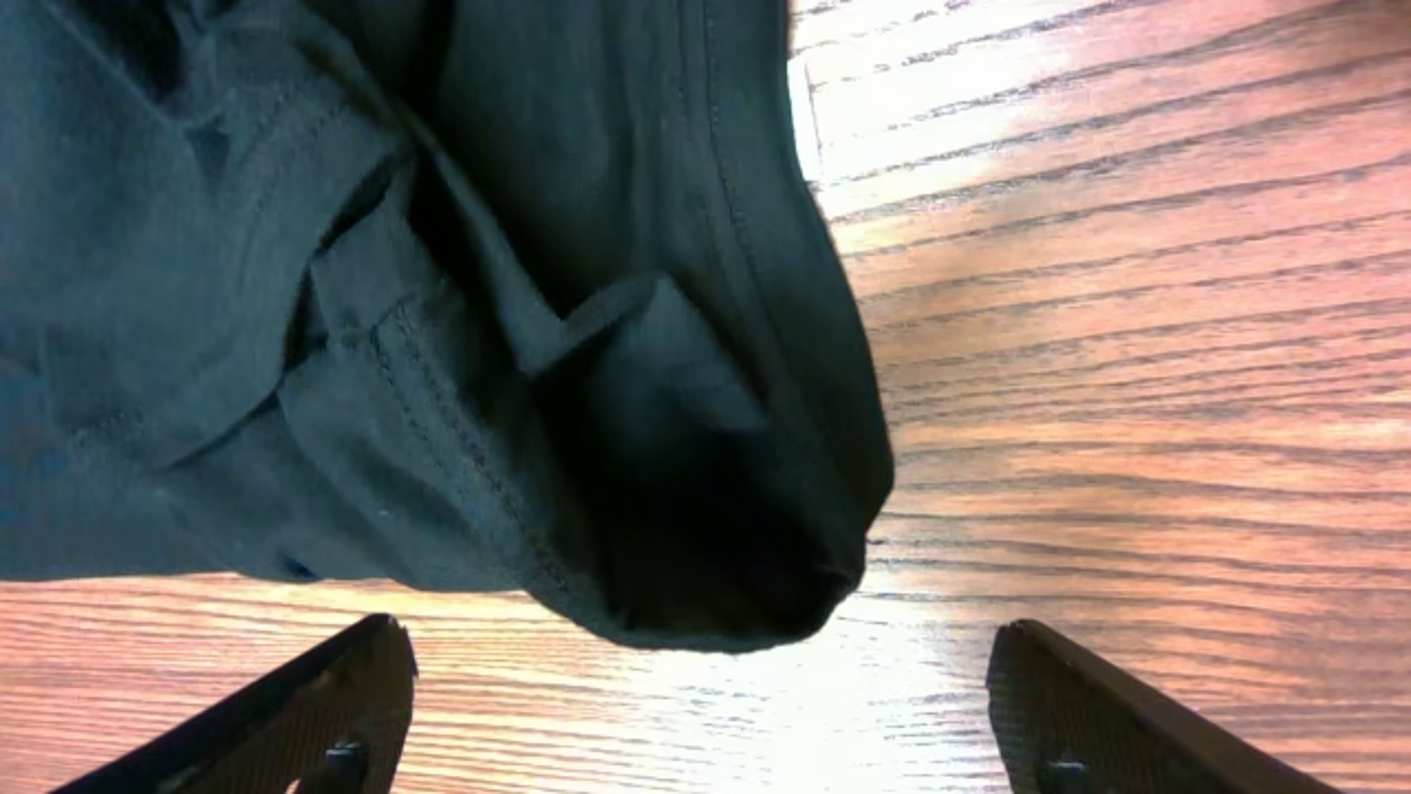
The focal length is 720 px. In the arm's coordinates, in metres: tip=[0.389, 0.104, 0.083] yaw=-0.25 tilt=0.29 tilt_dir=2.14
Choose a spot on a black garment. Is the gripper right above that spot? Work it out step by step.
Black garment: pixel (433, 342)
Spot straight below the gripper: (771, 465)
Gap right in the image ≈ -0.066 m
Gap up in the image ≈ 0.032 m
Image right, in the arm's axes = (cos(yaw), sin(yaw)) = (cos(-0.25), sin(-0.25)) = (0.969, -0.247)
Image up, in the arm's axes = (-sin(yaw), cos(yaw)) = (0.247, 0.969)
Move = gap right · image right + gap up · image up = -0.066 · (0.969, -0.247) + 0.032 · (0.247, 0.969) = (-0.056, 0.047) m
Goal = tip + move = (0.389, 0.104) + (-0.056, 0.047) = (0.333, 0.151) m
Distance to move = √((-0.056)² + 0.047²) = 0.073 m
Lined up (within 0.02 m)? 0.073 ≥ 0.02, so no
